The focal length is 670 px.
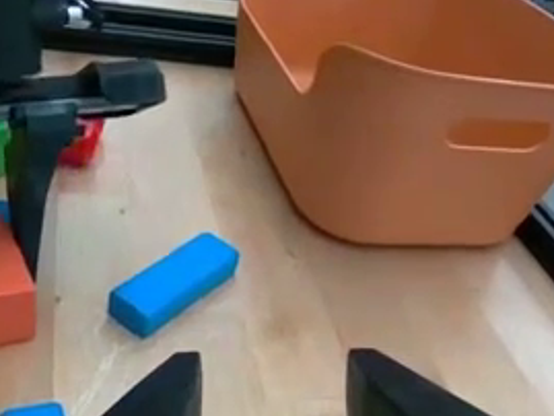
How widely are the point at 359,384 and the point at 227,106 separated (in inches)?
17.63

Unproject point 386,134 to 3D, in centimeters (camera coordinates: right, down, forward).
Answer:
(5.4, -3.7, 35.4)

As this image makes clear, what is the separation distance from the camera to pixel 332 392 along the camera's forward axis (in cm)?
30.6

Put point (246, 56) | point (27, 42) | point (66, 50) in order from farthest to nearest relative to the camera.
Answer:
point (66, 50) > point (246, 56) > point (27, 42)

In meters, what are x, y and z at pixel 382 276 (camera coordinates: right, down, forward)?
(0.059, 0.040, 0.390)

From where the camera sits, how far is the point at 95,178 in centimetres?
40.6

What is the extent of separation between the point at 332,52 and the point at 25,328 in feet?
0.660

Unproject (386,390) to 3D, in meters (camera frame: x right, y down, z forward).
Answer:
(0.014, 0.024, 0.089)

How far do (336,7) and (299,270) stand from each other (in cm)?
28.0

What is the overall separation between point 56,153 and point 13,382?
0.332 feet

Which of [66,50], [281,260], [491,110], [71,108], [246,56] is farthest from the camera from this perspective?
[66,50]

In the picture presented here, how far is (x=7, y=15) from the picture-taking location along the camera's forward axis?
23.1cm

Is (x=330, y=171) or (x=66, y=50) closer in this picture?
(x=330, y=171)

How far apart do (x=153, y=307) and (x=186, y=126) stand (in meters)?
0.211

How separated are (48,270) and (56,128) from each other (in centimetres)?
8.1

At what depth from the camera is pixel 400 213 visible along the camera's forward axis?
1.280ft

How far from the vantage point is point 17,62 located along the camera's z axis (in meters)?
0.240

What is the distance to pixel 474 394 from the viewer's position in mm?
328

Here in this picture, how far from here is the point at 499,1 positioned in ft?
1.652

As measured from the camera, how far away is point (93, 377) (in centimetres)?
27.9

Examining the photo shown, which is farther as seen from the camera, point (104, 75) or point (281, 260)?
point (281, 260)

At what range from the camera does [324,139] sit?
37.6cm

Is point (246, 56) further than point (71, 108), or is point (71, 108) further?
point (246, 56)
